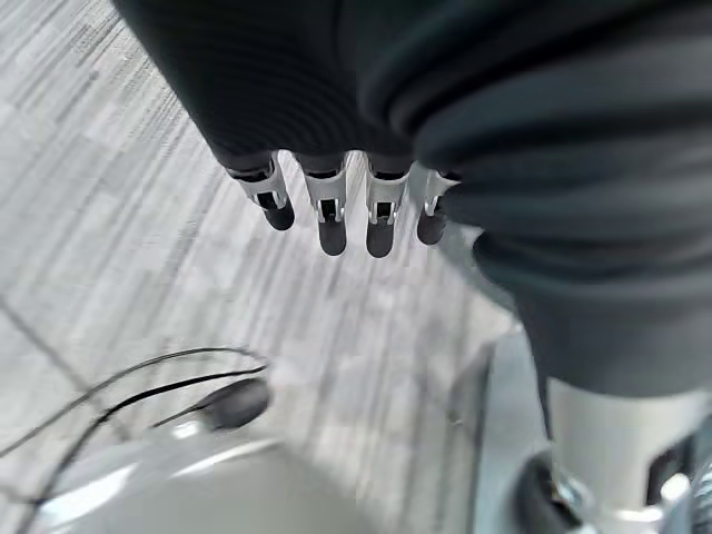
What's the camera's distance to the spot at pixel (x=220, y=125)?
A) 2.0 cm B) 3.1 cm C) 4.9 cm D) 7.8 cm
D

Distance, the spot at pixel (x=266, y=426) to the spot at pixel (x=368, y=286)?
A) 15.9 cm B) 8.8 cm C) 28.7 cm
C

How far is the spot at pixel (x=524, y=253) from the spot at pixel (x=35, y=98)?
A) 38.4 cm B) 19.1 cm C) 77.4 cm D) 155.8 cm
C

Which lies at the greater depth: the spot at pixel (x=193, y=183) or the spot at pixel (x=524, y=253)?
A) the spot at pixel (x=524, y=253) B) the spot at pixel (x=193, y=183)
B

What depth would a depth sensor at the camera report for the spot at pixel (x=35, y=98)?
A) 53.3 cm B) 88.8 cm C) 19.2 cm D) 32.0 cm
A

